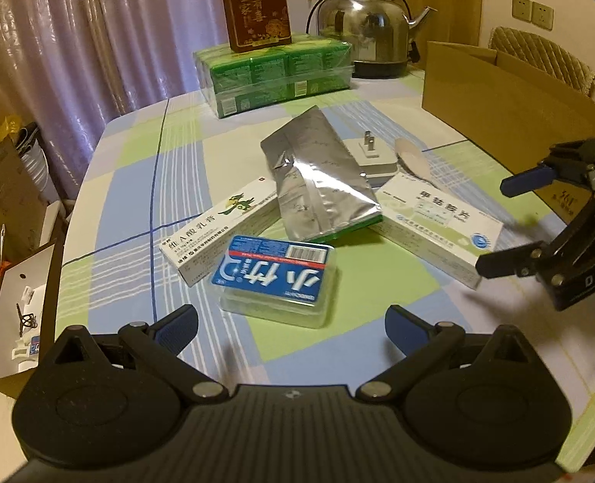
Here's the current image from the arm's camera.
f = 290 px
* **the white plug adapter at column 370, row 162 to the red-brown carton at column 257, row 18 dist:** 0.350 metres.
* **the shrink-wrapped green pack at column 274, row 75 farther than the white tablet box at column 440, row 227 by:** 0.207 metres.
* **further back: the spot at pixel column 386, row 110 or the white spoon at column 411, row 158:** The spot at pixel column 386, row 110.
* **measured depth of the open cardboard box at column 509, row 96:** 0.258 metres.
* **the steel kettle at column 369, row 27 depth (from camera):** 0.486 metres.
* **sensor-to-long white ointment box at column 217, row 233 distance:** 0.234 metres.
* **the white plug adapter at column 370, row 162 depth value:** 0.288 metres.
